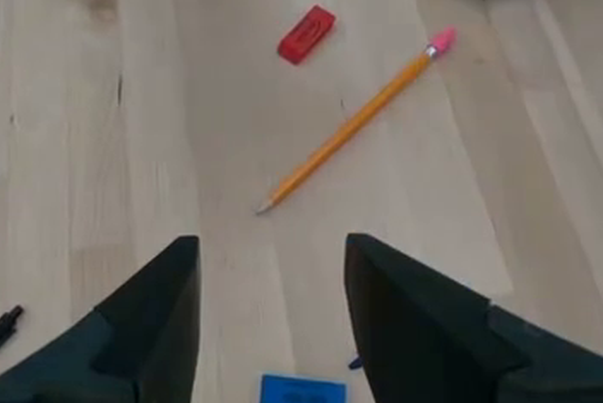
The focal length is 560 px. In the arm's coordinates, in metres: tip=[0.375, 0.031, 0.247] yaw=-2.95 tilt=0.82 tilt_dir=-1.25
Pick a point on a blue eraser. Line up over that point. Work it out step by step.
Blue eraser: at (302, 395)
Spot straight below the gripper: (304, 379)
Error right in the image ≈ -0.002 m
Error up in the image ≈ -0.009 m
Image right, in the arm's axes = (cos(yaw), sin(yaw)) = (cos(-2.95), sin(-2.95)) = (-0.982, -0.190)
Image up, in the arm's axes = (-sin(yaw), cos(yaw)) = (0.190, -0.982)
Move = error right · image right + error up · image up = -0.002 · (-0.982, -0.190) + (-0.009) · (0.190, -0.982) = (0.000, 0.009) m
Target = tip + move = (0.375, 0.031) + (0.000, 0.009) = (0.375, 0.040) m
Distance to move = √(0.000² + 0.009²) = 0.009 m
Lined up before moving (within 0.02 m)? 0.009 < 0.02, so yes
